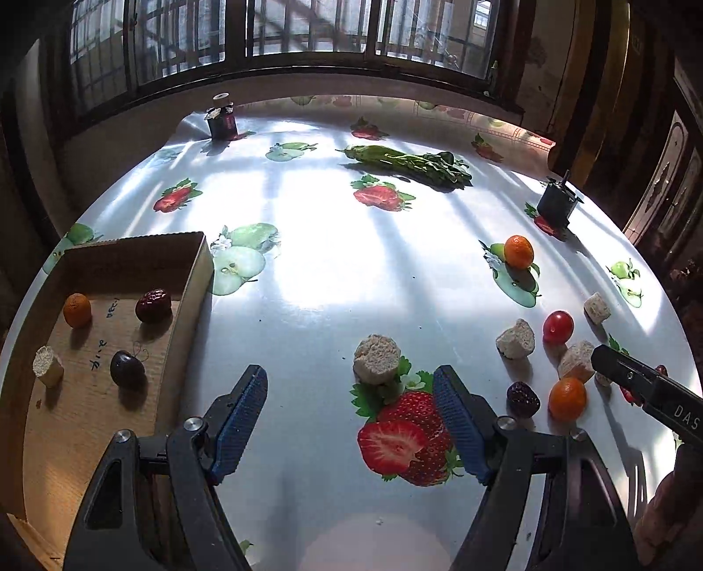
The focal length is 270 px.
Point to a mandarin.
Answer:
(77, 310)

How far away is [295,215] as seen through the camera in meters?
0.261

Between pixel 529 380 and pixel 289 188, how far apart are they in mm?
310

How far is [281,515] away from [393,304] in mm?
159

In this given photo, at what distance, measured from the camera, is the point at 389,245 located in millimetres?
240

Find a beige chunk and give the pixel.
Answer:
(47,366)

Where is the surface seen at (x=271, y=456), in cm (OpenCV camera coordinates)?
(-4.3, 8.8, 12.5)

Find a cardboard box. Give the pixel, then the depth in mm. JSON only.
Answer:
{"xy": [200, 281], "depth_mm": 173}

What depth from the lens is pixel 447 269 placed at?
8.93 inches

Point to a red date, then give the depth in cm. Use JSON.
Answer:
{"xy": [153, 304], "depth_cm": 15.8}

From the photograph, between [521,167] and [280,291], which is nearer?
[280,291]

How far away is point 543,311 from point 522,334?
74 millimetres

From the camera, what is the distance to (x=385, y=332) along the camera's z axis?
182 millimetres

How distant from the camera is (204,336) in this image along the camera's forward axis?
6.60 inches

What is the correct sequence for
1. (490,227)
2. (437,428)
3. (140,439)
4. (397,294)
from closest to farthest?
(140,439)
(437,428)
(397,294)
(490,227)

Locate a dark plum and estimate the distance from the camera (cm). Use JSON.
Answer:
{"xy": [126, 368], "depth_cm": 12.4}

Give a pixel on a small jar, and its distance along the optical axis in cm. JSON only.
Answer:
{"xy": [222, 119], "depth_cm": 39.7}

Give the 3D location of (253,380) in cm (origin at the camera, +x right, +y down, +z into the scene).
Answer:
(-3.9, 3.3, 9.9)

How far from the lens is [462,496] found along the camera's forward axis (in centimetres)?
11.3

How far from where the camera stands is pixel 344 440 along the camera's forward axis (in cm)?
13.5

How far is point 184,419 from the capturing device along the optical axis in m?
0.129

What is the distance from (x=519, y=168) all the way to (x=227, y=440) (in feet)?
2.173
